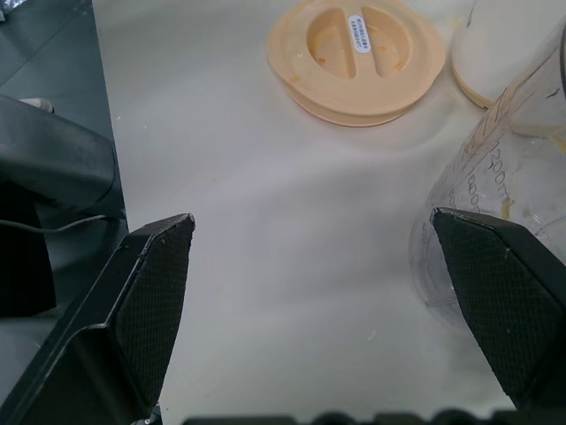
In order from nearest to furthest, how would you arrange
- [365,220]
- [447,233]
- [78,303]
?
[78,303] → [447,233] → [365,220]

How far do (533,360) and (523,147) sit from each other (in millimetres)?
65

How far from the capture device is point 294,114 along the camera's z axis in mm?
263

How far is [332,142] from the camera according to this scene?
10.02 inches

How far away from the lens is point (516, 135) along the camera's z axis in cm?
10.5

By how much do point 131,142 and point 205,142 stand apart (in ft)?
0.180

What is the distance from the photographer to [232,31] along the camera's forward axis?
0.294 metres

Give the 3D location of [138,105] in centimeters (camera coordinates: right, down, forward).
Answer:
(-10.7, -8.1, 26.6)

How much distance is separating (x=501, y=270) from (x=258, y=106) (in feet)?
0.731

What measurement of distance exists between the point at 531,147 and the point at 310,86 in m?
0.172

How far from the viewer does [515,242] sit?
71 mm

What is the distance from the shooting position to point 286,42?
0.262 m

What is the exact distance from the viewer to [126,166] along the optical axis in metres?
0.247

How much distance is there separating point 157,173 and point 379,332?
177 mm

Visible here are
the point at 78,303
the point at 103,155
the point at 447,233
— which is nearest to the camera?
the point at 78,303

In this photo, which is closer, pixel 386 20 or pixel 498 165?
pixel 498 165

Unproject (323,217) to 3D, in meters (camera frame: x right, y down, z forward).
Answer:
(0.030, 0.004, 0.231)

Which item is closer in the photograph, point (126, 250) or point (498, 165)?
point (126, 250)

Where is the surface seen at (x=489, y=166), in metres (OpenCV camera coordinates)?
(0.071, -0.015, 0.117)

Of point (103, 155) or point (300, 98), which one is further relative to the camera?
point (103, 155)

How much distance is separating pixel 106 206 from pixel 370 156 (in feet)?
1.140

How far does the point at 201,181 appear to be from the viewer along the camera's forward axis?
24.1cm

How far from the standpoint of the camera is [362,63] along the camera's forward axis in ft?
0.825
